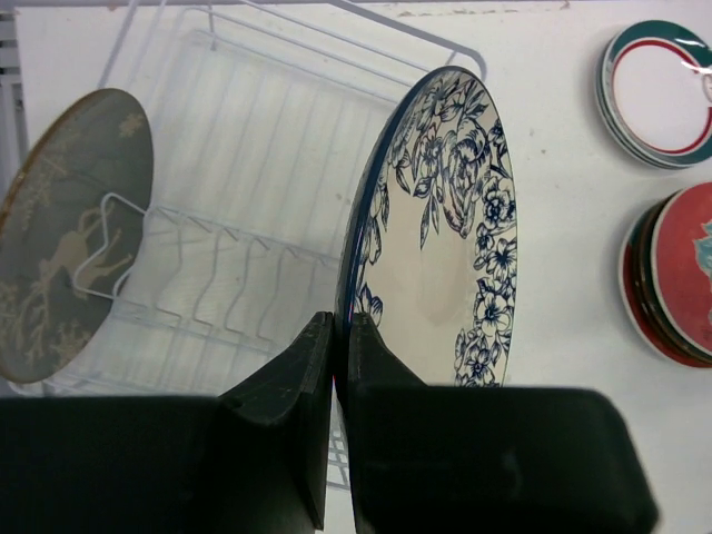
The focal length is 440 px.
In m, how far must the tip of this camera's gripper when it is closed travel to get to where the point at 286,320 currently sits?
0.307

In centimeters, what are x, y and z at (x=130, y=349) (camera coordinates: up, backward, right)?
(-7.4, -41.5, -22.0)

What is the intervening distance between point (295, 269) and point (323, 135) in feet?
0.504

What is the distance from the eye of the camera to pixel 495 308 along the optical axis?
28.4 centimetres

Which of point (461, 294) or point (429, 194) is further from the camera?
point (461, 294)

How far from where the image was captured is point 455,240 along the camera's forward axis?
9.31 inches

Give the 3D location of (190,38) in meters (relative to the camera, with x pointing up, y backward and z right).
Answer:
(0.254, -0.466, -0.182)

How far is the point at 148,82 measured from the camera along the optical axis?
451 millimetres

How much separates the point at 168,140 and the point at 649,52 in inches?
23.99

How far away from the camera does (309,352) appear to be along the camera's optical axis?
0.104 meters

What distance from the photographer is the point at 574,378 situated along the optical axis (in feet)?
1.646

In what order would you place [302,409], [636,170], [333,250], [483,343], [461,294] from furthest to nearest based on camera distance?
1. [636,170]
2. [333,250]
3. [483,343]
4. [461,294]
5. [302,409]

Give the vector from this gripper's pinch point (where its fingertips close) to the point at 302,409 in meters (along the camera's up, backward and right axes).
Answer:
(-0.007, 0.075, -0.004)

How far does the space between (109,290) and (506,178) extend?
1.126ft

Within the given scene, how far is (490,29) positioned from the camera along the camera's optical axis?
0.542m

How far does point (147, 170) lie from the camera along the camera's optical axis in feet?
1.224

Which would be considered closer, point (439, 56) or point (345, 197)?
point (345, 197)

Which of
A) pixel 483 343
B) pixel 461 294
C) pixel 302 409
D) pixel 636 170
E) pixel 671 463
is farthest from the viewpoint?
pixel 636 170

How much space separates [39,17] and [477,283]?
51.0cm

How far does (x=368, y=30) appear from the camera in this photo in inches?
20.04

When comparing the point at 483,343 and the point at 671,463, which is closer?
the point at 483,343

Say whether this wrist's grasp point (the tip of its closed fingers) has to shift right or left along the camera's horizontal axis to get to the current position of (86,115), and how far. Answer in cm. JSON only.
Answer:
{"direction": "left", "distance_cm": 15.5}

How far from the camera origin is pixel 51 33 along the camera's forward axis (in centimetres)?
43.9

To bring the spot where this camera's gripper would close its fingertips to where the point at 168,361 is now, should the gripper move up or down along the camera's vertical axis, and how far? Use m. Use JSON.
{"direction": "down", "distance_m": 0.070}

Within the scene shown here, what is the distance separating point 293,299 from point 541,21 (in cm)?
48.0

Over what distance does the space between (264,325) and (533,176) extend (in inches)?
14.27

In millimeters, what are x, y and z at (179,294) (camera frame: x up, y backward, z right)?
(-21, -431, -178)
